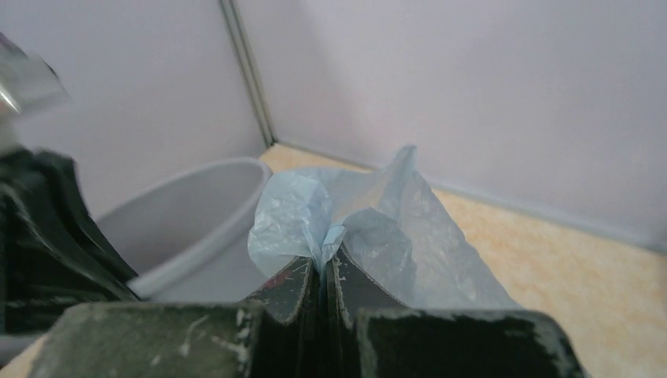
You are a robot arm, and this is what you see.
### At what distance from the camera does the spot at (79, 69) appear? Measure in inches. A rough figure will do. Format: JSON
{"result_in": 22}

### I need to know which is nearer the camera, the spot at (600, 350) or the spot at (176, 60). Format: JSON
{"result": "spot at (600, 350)"}

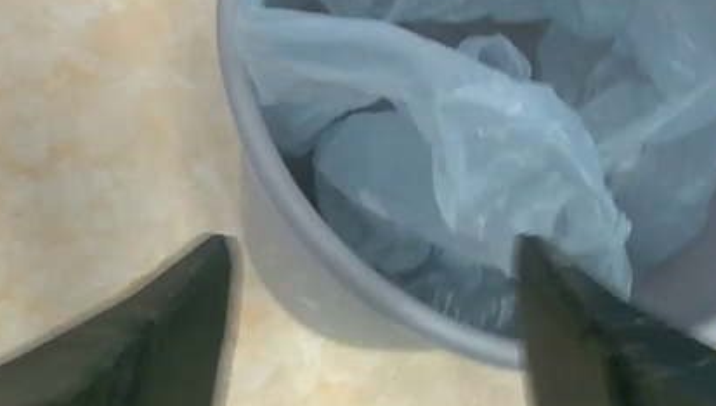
### At what distance from the camera does the spot at (198, 254) appear? Measure in inches. A rough figure will do. Format: JSON
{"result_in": 5}

### I need to know which is nearer the camera, the spot at (269, 327) or the spot at (560, 262). Format: JSON
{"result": "spot at (560, 262)"}

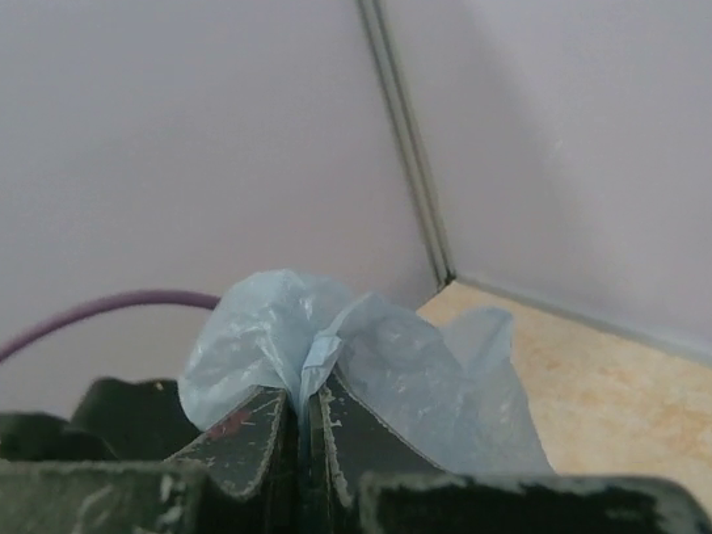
### At what distance from the camera does the spot at (611, 68) appear? Measure in inches. A rough figure will do. Format: JSON
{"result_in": 25}

